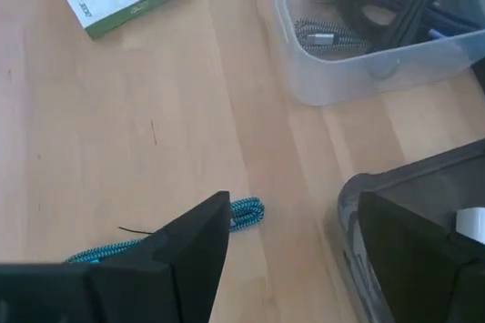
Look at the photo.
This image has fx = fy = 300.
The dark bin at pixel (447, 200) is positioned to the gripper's right.
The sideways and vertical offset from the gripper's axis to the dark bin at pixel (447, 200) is 0.147m right and 0.063m down.
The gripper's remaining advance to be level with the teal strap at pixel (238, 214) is 0.111m.
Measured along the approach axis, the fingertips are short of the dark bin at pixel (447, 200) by 0.132m.
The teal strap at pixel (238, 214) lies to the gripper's left.
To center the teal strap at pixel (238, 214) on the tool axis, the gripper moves 0.031m left and 0.064m down.
